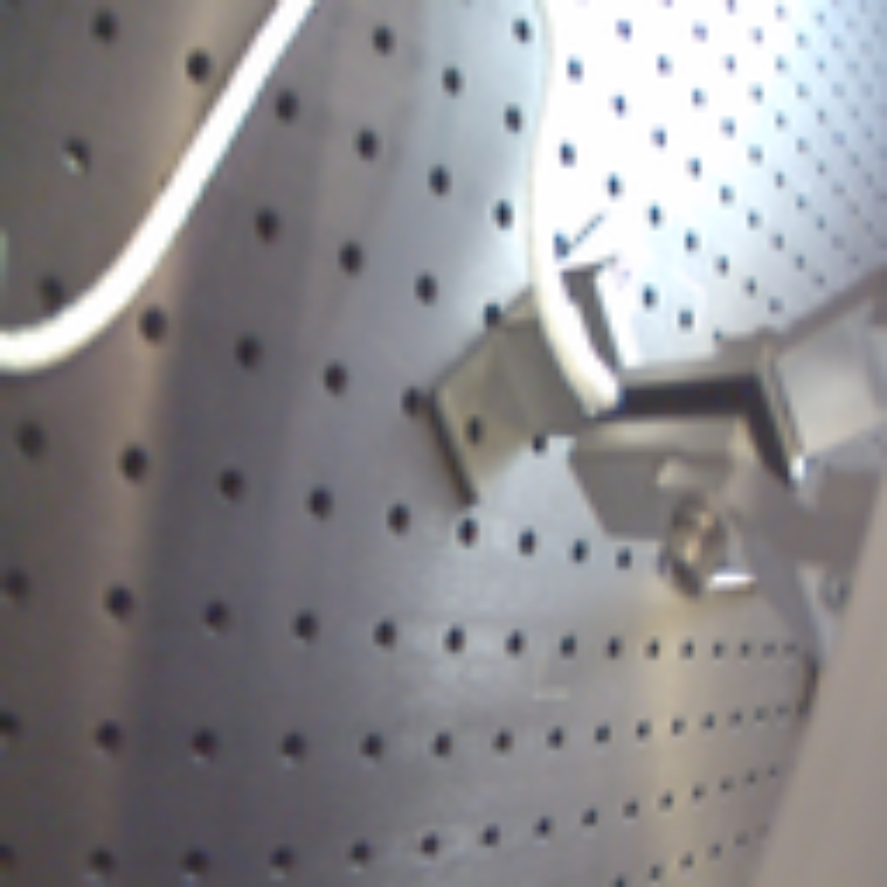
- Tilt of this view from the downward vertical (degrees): 37
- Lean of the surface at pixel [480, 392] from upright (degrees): 87
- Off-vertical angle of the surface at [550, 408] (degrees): 3
